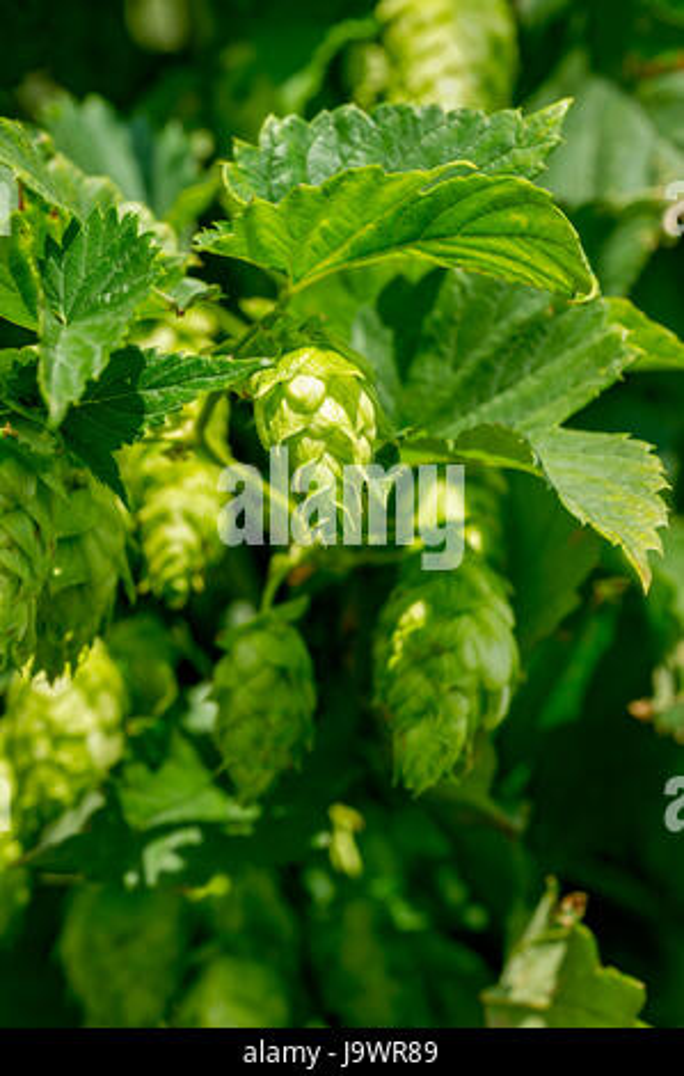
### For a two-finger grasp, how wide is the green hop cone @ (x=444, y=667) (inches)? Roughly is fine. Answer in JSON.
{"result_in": 1}

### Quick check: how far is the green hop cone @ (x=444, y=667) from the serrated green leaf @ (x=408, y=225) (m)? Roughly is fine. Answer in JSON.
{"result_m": 0.08}

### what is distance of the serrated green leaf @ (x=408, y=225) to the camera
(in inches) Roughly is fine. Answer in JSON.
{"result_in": 12}

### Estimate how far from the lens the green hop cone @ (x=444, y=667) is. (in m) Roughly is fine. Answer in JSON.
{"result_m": 0.32}

